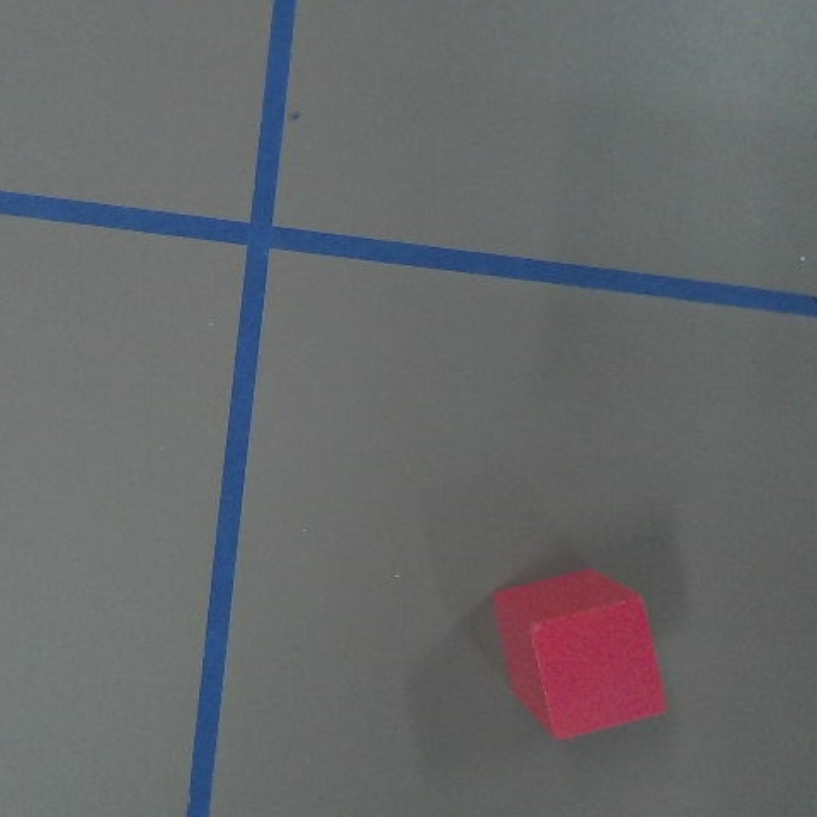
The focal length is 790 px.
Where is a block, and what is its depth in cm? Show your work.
Location: (577, 642)
Edge pixels: (561, 575), (597, 729)
Span in the image = √((597 - 561)² + (729 - 575)²) = 158 px
True span ≈ 6.7 cm
Depth = focal length × true span / span in the image = 790 × 6.7 / 158 = 33.5 cm
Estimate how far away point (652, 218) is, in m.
0.37
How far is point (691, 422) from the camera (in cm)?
37.2
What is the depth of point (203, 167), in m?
0.35
